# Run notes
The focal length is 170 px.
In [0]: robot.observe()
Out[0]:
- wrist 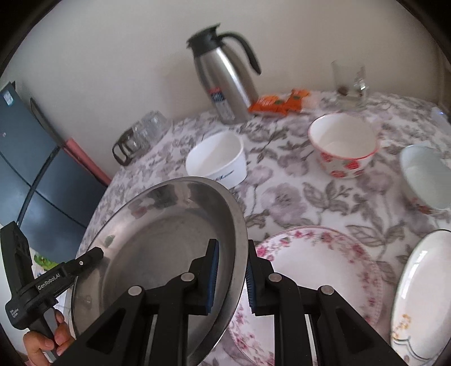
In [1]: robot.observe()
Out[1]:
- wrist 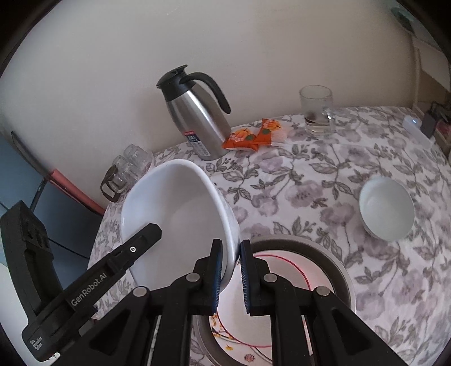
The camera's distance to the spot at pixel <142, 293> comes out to 6 centimetres.
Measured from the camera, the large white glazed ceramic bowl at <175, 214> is 18 centimetres away.
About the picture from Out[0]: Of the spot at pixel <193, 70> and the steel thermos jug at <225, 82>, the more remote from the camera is the spot at pixel <193, 70>.
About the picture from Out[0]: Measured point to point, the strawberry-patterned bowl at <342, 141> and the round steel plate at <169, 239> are 33 centimetres apart.
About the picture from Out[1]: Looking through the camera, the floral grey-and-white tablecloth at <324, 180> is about 32 centimetres away.
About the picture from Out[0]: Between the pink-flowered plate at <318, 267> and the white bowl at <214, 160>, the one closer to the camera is the pink-flowered plate.
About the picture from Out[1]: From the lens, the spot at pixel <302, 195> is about 32 centimetres away.
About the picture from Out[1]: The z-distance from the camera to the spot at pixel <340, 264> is 18 centimetres.
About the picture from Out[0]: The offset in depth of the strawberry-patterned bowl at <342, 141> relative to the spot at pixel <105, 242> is 6 centimetres.
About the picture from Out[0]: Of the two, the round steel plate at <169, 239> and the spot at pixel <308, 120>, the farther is the spot at pixel <308, 120>.
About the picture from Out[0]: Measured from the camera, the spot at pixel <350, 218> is 19 centimetres away.
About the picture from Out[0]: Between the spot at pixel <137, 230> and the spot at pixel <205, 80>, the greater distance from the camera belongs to the spot at pixel <205, 80>.
